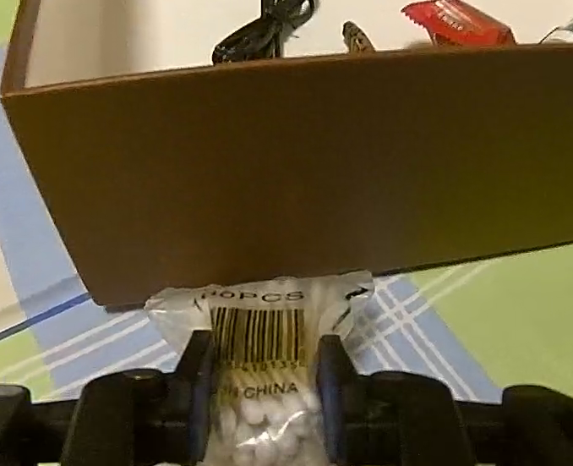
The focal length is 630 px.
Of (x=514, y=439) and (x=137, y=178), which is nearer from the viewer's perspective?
(x=514, y=439)

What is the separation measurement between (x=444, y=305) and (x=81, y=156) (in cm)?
15.7

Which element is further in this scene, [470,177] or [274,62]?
[470,177]

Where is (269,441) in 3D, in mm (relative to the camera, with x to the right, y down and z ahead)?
(-4, 47, 136)

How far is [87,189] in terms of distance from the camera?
0.177 meters

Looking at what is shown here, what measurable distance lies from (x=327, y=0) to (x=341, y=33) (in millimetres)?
31

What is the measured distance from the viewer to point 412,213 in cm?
21.7

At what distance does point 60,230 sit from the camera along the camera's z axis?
0.193 m

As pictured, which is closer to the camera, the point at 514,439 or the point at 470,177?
the point at 514,439

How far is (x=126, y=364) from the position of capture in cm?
23.5

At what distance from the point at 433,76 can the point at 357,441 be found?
10.1 cm

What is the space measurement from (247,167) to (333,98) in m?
0.034

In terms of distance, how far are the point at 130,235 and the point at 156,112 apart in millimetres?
58

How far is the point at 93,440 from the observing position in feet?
0.260

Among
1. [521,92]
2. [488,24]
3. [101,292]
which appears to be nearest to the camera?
[521,92]

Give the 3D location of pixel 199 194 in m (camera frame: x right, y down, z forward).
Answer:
(-0.026, -0.011, 0.188)

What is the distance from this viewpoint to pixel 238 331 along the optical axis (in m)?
0.148

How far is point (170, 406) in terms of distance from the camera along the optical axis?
0.101 meters

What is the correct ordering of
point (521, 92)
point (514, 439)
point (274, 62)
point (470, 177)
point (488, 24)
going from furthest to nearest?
point (488, 24) → point (470, 177) → point (521, 92) → point (274, 62) → point (514, 439)

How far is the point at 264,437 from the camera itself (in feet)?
0.448

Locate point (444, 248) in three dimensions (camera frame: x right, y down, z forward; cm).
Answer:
(6.3, 0.6, 24.5)

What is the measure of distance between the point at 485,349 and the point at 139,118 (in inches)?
6.42

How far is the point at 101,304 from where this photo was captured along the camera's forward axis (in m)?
0.241
